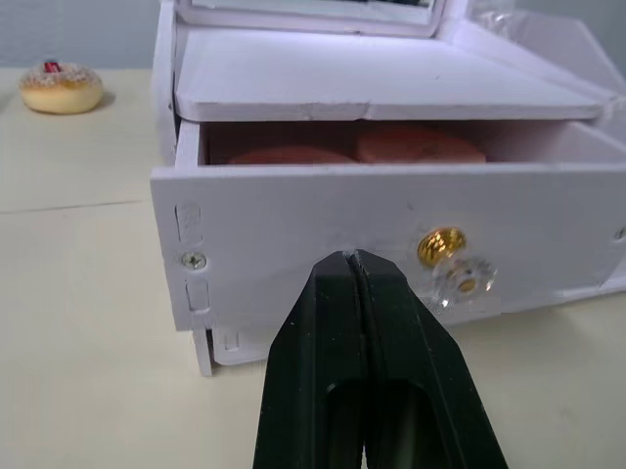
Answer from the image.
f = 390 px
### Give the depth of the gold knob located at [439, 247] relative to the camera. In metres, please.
around 0.109 metres

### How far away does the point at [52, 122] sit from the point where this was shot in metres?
around 0.405 metres

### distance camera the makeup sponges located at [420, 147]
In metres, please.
around 0.159 metres

